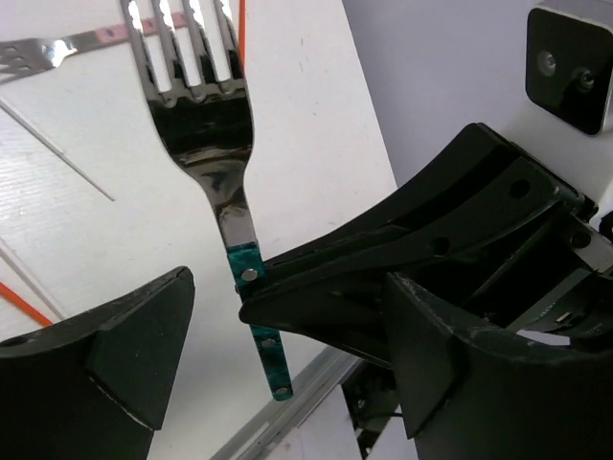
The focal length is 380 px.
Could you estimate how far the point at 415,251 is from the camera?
0.140 m

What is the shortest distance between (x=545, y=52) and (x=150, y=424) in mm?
182

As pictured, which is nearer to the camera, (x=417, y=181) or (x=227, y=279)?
(x=417, y=181)

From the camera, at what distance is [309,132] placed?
1.736 ft

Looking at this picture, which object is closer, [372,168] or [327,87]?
[327,87]

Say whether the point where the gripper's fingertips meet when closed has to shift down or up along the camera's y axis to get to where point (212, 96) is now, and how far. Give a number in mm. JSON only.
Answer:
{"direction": "up", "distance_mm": 51}

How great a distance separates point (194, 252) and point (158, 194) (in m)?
0.064

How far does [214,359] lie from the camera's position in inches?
14.23

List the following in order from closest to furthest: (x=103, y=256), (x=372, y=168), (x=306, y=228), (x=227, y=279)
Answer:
(x=103, y=256) < (x=227, y=279) < (x=306, y=228) < (x=372, y=168)

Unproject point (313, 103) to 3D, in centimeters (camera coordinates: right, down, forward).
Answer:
(2.1, -18.8, 54.5)

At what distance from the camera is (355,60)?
66.2 cm

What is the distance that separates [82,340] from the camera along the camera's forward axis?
7.6cm

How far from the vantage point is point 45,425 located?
0.208ft

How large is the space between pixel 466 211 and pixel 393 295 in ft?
0.149

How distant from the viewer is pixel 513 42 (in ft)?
1.917

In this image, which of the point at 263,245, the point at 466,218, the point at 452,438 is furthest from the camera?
the point at 263,245

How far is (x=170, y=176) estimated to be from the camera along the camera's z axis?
0.356m

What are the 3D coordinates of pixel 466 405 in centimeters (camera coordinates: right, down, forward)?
(2.9, 3.0, 6.5)

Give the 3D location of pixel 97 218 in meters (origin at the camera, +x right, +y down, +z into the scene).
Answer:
(-0.162, -0.012, 0.300)

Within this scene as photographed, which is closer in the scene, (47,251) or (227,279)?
(47,251)

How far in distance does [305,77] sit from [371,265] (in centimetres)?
46.4

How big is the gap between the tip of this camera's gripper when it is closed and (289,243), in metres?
0.315

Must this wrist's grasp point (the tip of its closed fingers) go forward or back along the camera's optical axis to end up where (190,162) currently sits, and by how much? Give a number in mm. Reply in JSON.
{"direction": "back", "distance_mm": 48}

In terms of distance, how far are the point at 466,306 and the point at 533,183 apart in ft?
0.167

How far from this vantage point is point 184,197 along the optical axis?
1.192ft

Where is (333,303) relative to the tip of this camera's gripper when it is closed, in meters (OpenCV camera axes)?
(0.019, 0.011, 0.003)

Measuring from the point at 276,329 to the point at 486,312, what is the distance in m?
0.085
